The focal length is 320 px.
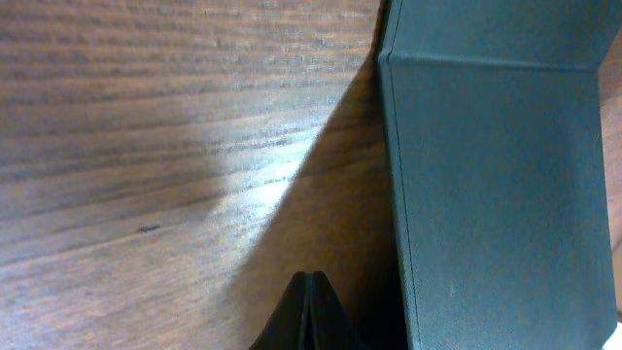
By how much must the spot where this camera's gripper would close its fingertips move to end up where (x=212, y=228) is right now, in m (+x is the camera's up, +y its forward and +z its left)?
(0.016, 0.009, 0.032)

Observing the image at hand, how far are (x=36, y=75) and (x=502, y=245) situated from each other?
17.6cm

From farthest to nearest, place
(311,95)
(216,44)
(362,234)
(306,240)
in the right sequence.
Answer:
(362,234) > (306,240) > (311,95) > (216,44)

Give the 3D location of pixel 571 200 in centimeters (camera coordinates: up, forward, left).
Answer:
(-1.5, 18.7, -15.5)

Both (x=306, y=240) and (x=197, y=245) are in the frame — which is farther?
(x=306, y=240)

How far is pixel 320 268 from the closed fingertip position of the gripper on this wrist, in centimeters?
5.1

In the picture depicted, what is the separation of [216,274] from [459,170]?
103 millimetres

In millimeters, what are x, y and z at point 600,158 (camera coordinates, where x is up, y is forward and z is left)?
(11, 210, -194)

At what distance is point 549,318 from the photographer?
6.64 inches

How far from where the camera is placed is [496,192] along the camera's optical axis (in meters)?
0.144

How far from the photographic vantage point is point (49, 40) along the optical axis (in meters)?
0.066

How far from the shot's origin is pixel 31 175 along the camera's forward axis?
73 millimetres

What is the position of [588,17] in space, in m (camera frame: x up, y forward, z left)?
(0.090, 0.177, -0.156)

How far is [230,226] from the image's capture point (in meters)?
0.107

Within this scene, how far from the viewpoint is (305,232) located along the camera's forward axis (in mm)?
129

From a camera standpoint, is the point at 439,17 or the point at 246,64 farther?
the point at 439,17

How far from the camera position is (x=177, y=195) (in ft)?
0.309

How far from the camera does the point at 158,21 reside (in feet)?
0.244

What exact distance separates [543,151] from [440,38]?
0.329 ft

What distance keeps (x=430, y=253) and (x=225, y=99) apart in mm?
90

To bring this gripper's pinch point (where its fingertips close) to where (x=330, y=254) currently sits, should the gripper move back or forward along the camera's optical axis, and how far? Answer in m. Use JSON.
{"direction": "forward", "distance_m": 0.049}

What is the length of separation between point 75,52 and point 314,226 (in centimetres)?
9.4

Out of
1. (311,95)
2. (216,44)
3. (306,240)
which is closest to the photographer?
(216,44)

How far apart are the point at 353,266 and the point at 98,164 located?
120 millimetres

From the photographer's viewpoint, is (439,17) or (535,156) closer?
(439,17)

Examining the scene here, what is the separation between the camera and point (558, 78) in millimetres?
183

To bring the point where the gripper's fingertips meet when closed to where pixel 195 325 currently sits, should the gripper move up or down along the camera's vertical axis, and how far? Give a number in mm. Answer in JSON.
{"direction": "down", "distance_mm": 23}
